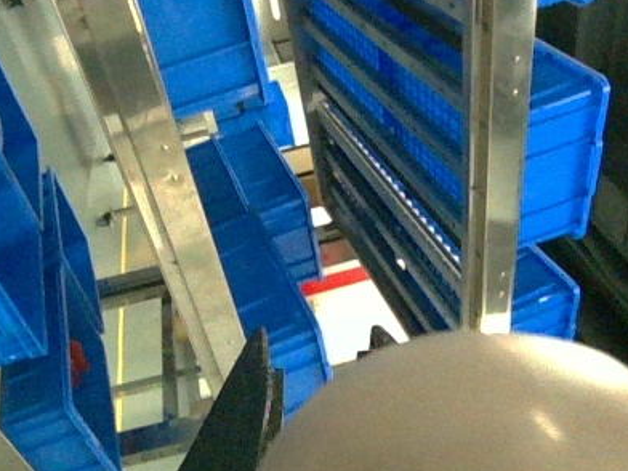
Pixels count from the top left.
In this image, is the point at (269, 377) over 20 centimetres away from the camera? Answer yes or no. No
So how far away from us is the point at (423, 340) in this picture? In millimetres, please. Maybe 85 millimetres.
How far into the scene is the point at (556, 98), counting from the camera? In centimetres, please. It's about 106.2 centimetres away.
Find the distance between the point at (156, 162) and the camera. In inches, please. Depth: 39.5 inches.
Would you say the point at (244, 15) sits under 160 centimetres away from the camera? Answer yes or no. Yes
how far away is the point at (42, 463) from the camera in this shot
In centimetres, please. That's 145.5 centimetres.
